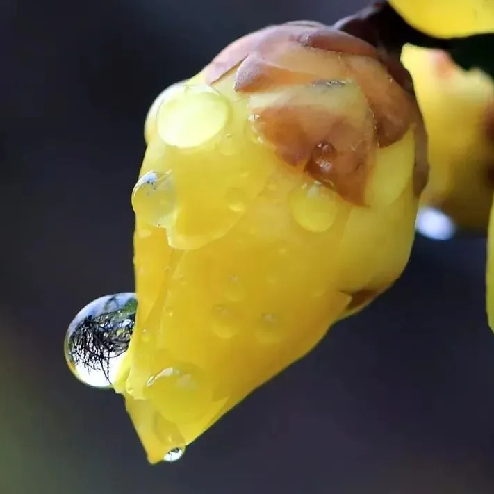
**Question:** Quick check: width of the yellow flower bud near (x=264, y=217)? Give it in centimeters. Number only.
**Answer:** 0.8

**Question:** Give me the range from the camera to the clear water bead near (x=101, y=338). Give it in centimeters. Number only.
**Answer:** 3.9

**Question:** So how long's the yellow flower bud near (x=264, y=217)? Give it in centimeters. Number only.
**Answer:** 1.4

